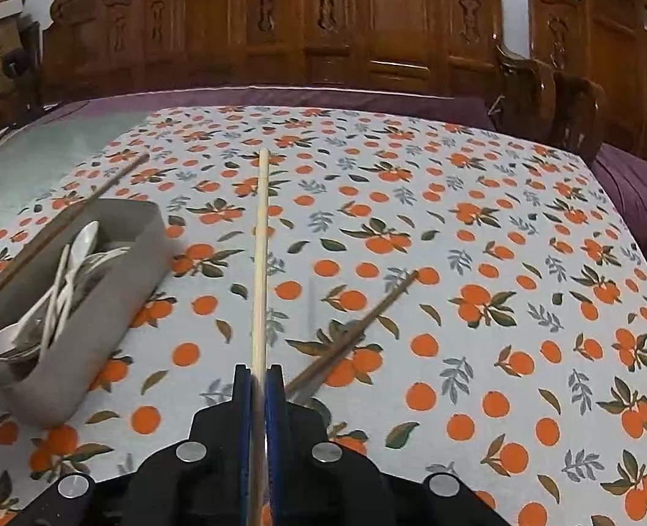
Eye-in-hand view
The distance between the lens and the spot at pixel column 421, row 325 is 28 centimetres.
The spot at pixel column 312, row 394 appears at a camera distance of 23 centimetres.
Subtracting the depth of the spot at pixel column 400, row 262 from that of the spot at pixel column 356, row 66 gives 83 centimetres.
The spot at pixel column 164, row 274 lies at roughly 31 centimetres from the camera.
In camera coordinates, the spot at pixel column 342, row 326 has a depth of 27 centimetres.
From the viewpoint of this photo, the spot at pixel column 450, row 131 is 59 centimetres away.
